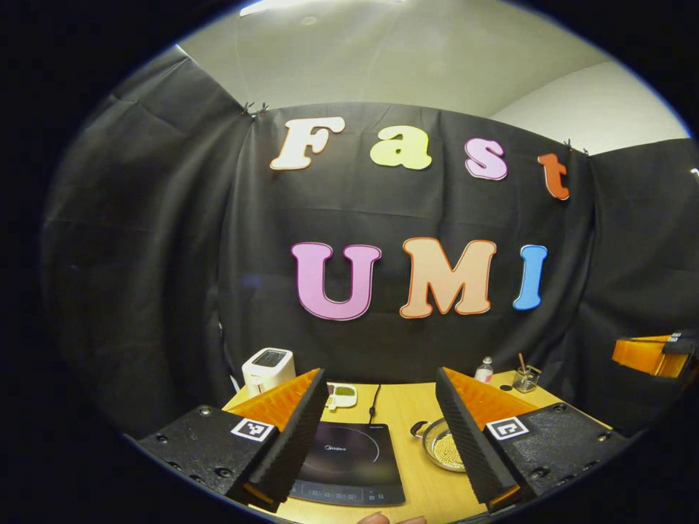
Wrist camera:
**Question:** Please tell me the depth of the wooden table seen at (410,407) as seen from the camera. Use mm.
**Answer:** about 579 mm

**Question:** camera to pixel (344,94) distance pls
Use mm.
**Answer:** about 1370 mm

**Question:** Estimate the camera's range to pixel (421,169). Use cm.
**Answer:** about 71.9 cm

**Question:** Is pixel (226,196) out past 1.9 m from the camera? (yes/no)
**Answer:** no

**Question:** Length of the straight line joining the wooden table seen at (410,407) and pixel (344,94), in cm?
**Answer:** about 216.2 cm

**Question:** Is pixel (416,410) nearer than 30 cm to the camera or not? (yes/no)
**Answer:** no

